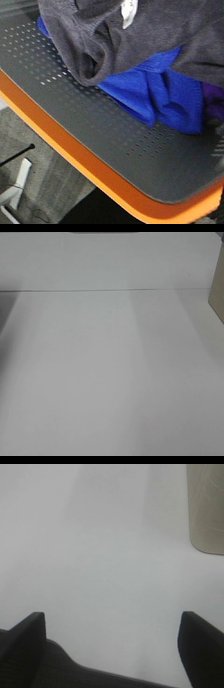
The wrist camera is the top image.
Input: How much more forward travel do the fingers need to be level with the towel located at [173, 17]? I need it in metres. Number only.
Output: 0.222
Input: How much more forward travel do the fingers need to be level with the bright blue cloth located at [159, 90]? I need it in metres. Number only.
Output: 0.285
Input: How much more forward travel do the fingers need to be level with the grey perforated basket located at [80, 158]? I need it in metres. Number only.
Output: 0.204
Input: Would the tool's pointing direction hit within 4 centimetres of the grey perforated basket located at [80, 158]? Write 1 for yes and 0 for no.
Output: 0
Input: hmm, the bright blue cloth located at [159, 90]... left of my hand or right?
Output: right
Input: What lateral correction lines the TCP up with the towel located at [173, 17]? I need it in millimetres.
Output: right by 80
